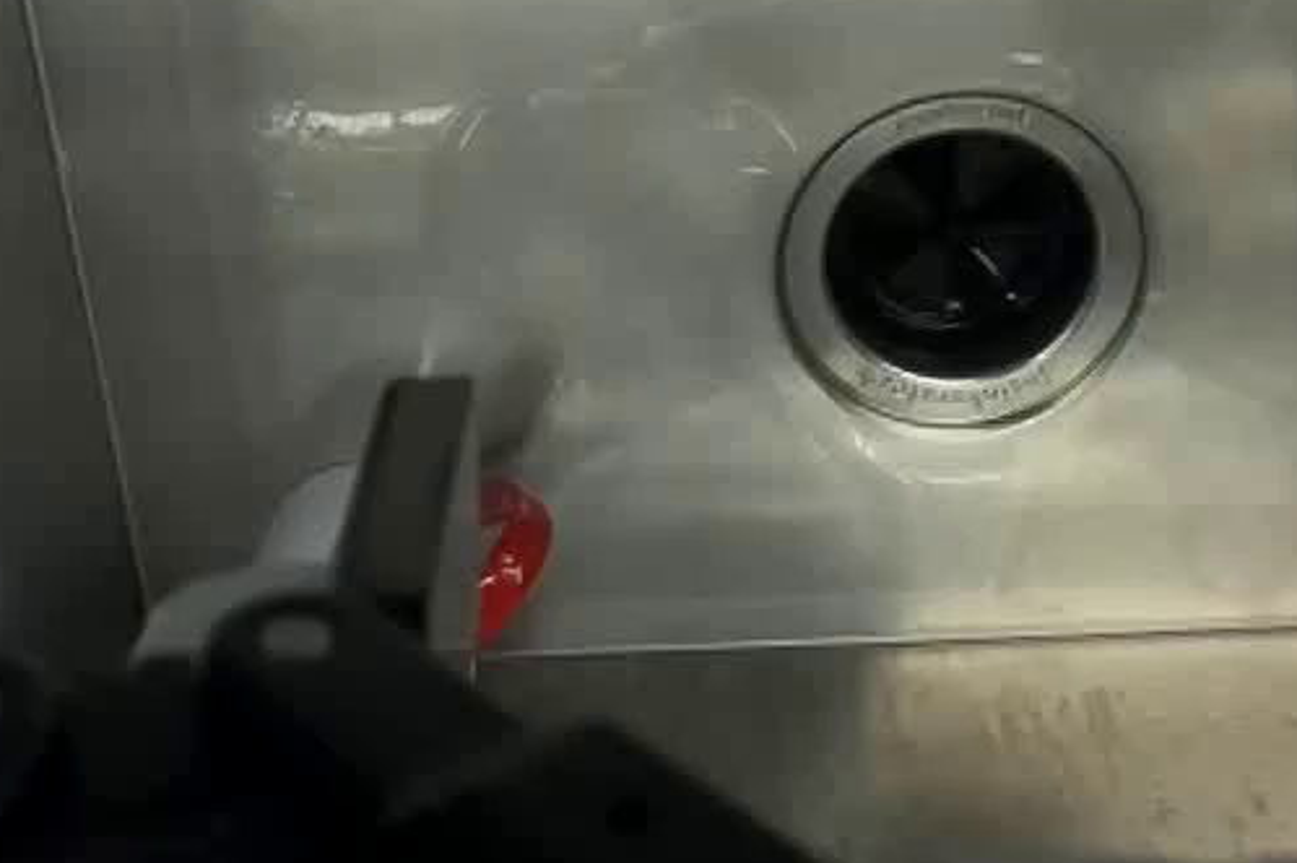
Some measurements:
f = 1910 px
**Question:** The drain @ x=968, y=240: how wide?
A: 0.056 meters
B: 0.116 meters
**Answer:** B

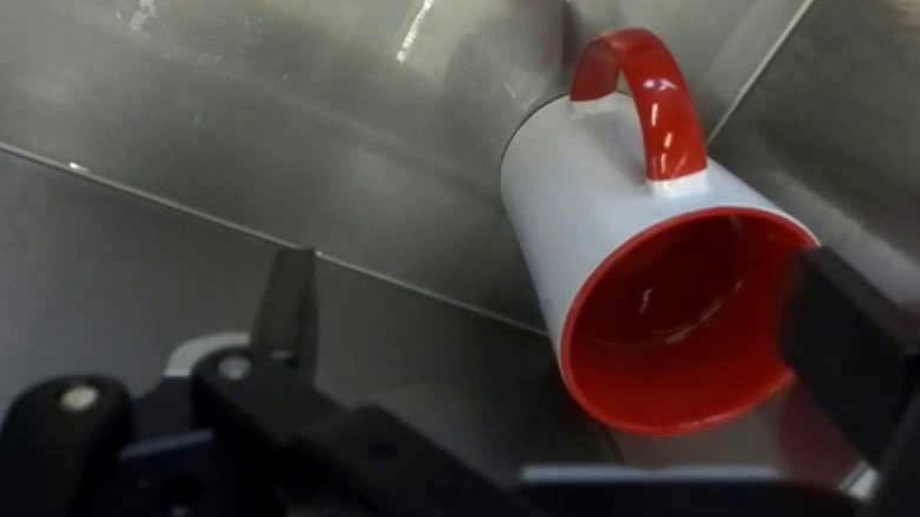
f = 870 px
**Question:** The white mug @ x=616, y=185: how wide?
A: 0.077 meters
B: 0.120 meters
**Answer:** A

